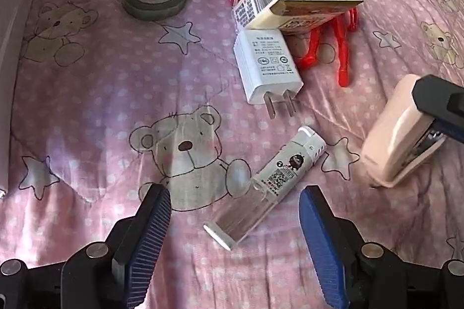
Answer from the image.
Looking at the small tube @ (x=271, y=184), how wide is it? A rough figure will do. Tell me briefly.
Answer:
Best guess: 0.02 m.
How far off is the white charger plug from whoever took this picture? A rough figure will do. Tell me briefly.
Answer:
Roughly 0.17 m.
